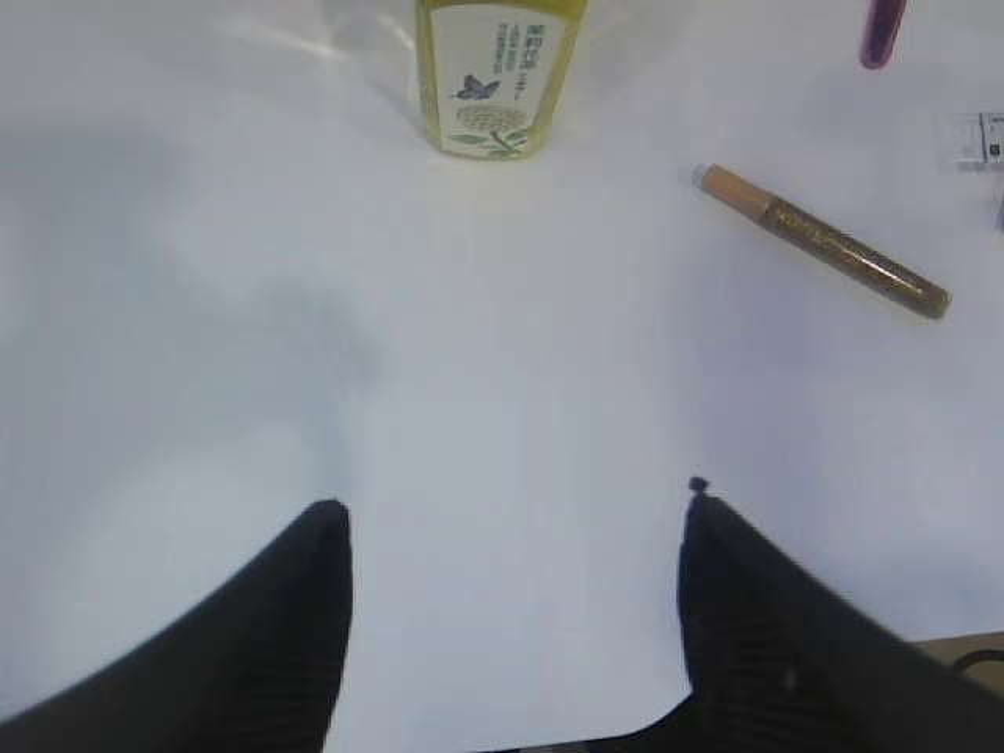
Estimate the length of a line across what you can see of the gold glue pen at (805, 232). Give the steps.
Physical span ≈ 13.4 cm
Edge pixels: (696, 171), (946, 311)
Span in pixels = √((946 - 696)² + (311 - 171)²) = 287 px
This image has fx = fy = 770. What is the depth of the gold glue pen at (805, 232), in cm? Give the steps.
Distance from the camera = focal length × physical span / span in pixels = 770 × 13.4 / 287 = 36.0 cm
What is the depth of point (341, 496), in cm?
34.2
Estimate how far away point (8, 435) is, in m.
0.335
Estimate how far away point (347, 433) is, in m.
0.346
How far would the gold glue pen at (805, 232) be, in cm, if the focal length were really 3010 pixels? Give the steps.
Distance from the camera = focal length × physical span / span in pixels = 3010 × 13.4 / 287 = 140.5 cm
